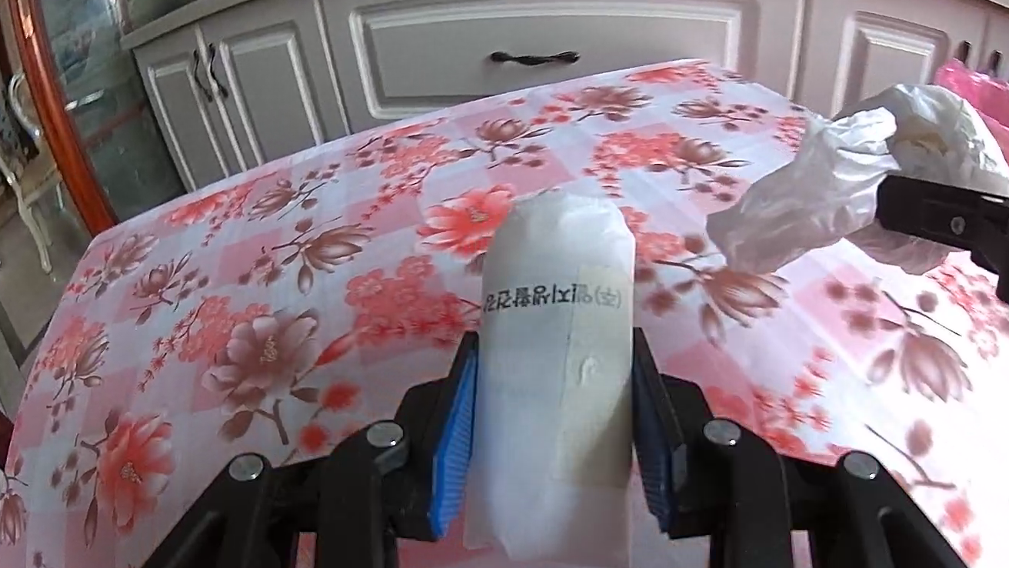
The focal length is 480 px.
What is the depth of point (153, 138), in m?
1.132
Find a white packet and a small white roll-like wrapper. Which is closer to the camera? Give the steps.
White packet: at (921, 130), depth ≈ 12.9 cm
Small white roll-like wrapper: at (554, 419), depth ≈ 9.6 cm
Comparison: 9.6 < 12.9
Closer to the camera: small white roll-like wrapper
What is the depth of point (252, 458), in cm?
6.4
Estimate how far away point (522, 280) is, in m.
0.117
